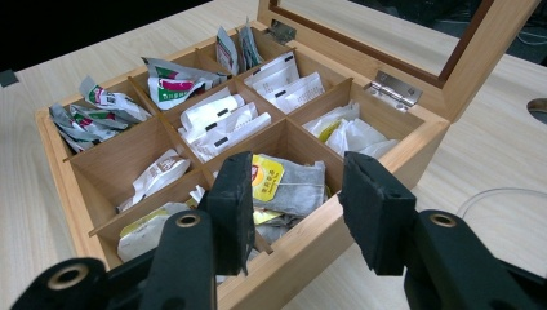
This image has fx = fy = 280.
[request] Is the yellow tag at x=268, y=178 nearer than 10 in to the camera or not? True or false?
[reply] True
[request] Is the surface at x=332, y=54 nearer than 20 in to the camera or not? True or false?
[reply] True
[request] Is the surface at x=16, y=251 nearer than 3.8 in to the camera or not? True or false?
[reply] False
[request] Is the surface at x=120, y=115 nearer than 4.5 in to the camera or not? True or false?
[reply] False
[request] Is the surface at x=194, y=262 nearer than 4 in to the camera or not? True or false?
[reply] True
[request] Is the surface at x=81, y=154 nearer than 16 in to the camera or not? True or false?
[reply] True
